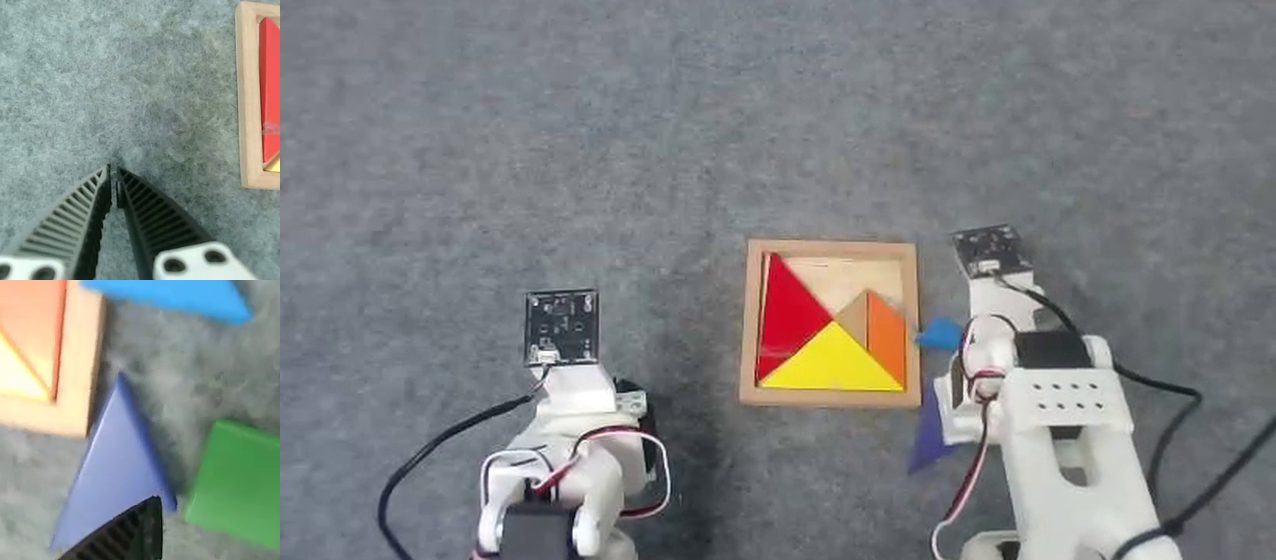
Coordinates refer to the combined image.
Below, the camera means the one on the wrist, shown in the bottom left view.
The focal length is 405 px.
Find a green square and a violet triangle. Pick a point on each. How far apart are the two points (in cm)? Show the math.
Green square: pixel (252, 484), depth ≈ 13.0 cm
Violet triangle: pixel (113, 469), depth ≈ 13.0 cm
Gap across the image ≈ 4.5 cm
Depth gap = 13.0 − 13.0 = 0.0 cm
Straight-line distance = √(gap across the image² + depth gap²) = √(4.5² + 0.0²) = 4.5 cm
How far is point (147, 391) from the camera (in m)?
0.130
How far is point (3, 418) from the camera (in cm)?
12.5
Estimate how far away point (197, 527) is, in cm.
14.7
